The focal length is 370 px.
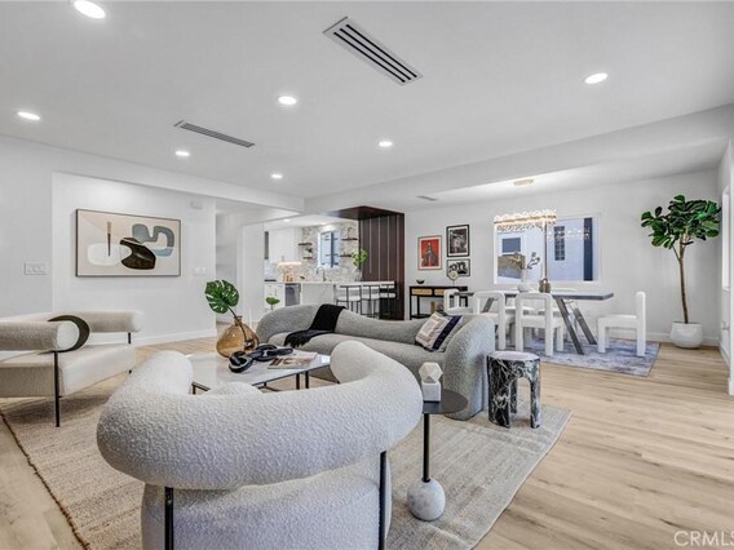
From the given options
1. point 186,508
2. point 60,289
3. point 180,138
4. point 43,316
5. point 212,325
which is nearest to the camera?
point 186,508

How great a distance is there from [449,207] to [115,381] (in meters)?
6.06

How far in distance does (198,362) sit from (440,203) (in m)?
5.43

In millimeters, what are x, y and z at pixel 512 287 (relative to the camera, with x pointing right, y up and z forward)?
(2597, -219, 6646)

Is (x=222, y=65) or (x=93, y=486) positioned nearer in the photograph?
(x=93, y=486)

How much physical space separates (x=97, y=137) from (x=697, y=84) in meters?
5.31

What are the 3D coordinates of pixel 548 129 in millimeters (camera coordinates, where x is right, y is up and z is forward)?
(1779, 1424, 3650)

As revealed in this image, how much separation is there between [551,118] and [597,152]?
0.84m

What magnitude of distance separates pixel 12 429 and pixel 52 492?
1.15 metres

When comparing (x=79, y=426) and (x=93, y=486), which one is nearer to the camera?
(x=93, y=486)

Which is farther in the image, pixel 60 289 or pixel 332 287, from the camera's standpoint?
pixel 332 287

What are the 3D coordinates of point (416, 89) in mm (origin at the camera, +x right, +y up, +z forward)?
(383, 1426, 2851)

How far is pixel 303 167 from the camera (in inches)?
194

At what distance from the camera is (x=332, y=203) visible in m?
6.52

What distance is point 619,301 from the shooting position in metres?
5.74

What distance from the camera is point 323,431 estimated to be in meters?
0.71

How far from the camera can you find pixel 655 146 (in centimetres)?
351

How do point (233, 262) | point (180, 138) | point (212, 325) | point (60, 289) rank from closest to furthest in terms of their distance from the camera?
1. point (180, 138)
2. point (60, 289)
3. point (212, 325)
4. point (233, 262)

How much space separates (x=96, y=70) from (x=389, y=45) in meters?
2.01

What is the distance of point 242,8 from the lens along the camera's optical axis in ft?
6.44

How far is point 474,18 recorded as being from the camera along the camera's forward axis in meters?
2.06

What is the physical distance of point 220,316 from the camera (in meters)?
8.17

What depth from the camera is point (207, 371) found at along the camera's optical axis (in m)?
2.38
